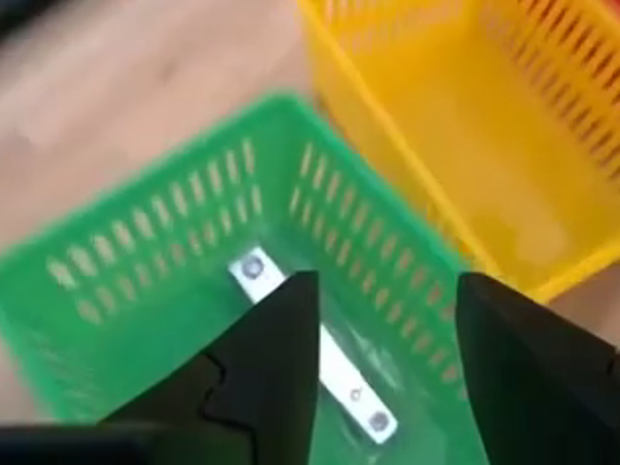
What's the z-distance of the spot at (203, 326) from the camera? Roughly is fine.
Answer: 23 centimeters, roughly.
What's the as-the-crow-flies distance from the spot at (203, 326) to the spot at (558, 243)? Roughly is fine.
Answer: I get 14 centimeters.
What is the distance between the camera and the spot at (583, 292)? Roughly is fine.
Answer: I'd estimate 25 centimeters.
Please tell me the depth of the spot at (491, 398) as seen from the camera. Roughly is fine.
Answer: It's roughly 9 centimeters from the lens.
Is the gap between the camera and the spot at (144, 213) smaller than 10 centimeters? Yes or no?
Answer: no
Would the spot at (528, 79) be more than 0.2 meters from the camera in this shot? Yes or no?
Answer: yes
